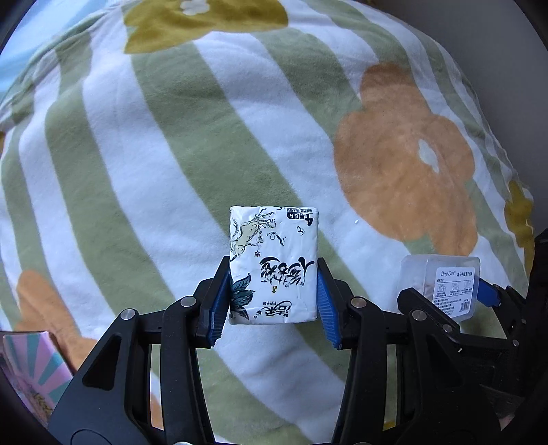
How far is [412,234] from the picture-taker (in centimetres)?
19.1

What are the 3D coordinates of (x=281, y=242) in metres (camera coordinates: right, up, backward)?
(0.004, -0.016, -0.100)

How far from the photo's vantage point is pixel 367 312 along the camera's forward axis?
0.223 feet

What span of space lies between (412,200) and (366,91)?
143 millimetres

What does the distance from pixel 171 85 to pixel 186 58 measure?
0.125 ft

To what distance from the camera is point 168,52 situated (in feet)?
0.531

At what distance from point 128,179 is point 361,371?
0.700 feet

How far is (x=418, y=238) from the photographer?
189 mm

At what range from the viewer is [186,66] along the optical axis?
168 mm

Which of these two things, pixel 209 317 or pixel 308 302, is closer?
pixel 209 317

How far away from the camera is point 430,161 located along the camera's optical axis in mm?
213

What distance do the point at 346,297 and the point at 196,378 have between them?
0.066 meters

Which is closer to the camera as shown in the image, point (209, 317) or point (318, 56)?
point (209, 317)

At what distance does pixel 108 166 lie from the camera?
157mm

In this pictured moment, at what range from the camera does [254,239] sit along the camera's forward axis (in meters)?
0.099

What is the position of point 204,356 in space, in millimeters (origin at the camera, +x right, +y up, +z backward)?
(-60, -126, -142)

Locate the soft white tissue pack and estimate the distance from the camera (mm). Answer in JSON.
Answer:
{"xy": [273, 263], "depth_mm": 98}

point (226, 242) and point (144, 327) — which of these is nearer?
point (144, 327)
